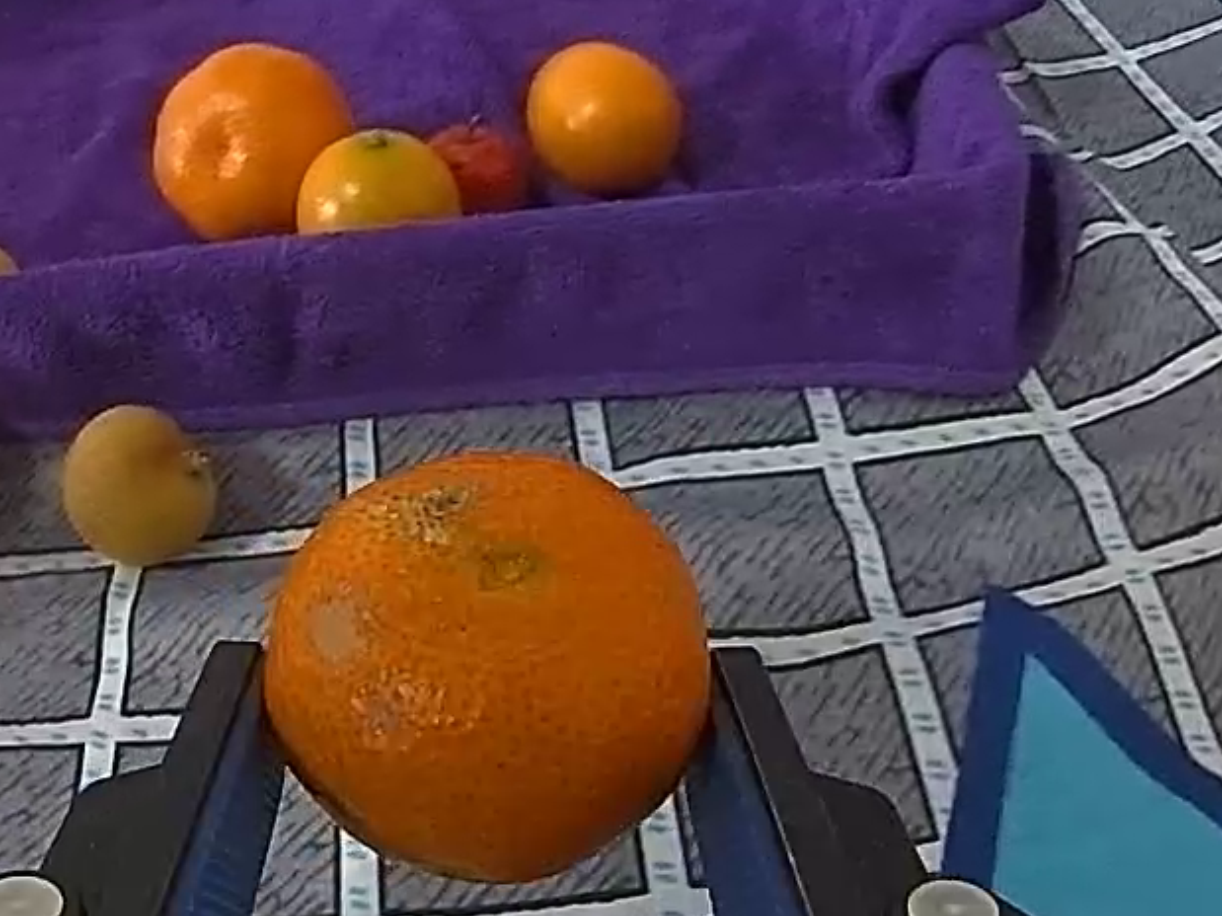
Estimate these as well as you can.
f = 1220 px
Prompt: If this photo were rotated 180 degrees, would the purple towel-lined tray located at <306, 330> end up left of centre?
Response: no

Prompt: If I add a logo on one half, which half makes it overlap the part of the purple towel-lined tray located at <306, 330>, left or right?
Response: left

